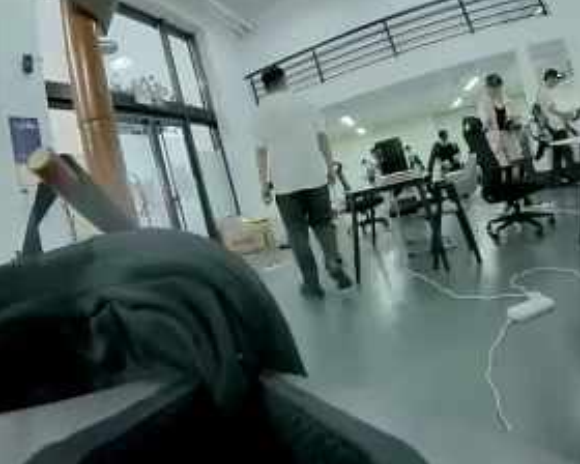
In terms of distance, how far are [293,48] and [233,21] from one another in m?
1.33

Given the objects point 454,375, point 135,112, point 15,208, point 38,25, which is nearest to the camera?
point 454,375

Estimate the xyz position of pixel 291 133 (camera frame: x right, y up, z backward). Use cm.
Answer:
(2.1, 77.4, -241.1)

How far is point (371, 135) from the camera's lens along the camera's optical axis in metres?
5.65

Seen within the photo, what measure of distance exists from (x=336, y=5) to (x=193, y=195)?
4386 millimetres

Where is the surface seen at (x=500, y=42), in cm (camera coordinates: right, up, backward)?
(358.0, 301.0, -433.5)

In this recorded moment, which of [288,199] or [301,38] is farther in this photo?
[301,38]

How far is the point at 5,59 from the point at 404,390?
12.738ft

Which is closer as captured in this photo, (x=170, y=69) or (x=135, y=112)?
(x=135, y=112)

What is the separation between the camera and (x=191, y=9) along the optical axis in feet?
15.45

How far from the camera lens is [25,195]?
2078mm

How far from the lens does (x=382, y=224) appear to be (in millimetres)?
4122

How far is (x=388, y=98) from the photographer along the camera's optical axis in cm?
540.0

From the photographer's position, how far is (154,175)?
3.95 meters

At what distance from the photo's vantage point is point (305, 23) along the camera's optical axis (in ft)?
17.58

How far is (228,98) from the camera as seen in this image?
5.49m

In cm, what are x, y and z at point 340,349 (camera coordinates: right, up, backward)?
(28.4, -63.1, -166.8)

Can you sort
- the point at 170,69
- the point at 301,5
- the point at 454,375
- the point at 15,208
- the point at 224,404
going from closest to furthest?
the point at 224,404
the point at 454,375
the point at 15,208
the point at 170,69
the point at 301,5

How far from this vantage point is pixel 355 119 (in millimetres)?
5771

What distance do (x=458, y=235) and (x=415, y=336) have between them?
6.064 feet

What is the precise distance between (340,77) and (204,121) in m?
2.65

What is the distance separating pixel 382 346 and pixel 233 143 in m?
4.78

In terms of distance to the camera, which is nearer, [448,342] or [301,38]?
[448,342]
